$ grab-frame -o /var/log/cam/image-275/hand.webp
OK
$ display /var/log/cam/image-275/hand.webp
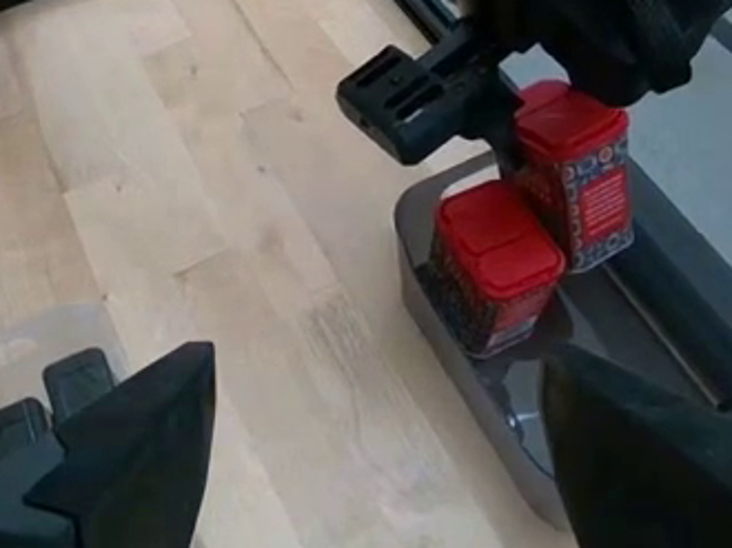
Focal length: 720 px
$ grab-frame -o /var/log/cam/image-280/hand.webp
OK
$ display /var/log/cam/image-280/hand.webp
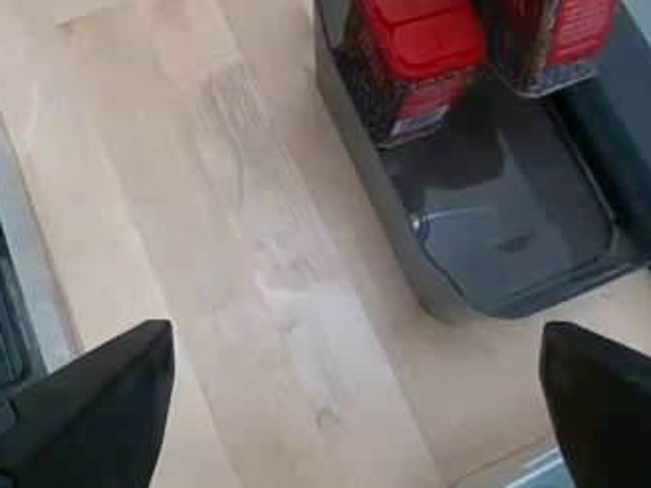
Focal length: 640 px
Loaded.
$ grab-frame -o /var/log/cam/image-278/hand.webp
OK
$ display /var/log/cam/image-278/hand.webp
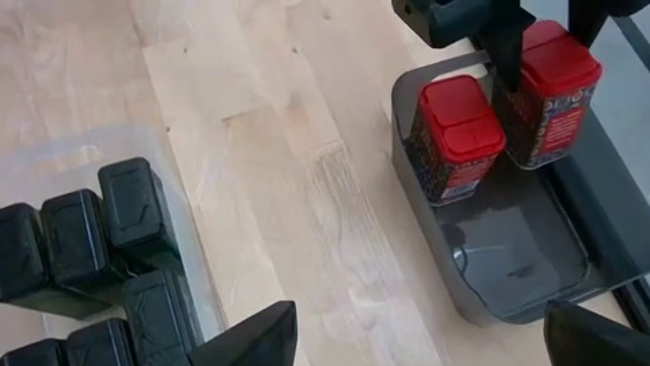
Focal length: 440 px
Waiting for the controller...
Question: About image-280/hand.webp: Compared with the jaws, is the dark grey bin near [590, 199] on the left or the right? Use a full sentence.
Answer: To line up with the dark grey bin near [590, 199], the gripper must shift right.

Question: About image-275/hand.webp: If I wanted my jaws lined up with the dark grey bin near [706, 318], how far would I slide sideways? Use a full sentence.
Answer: Measured left/right from the fingertips, the dark grey bin near [706, 318] sits 0.207 metres to the right.

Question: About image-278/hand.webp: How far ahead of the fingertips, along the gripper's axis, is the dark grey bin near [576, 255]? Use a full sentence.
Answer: The dark grey bin near [576, 255] lies ahead of the gripper tips, along the gripper axis, by 0.246 metres.

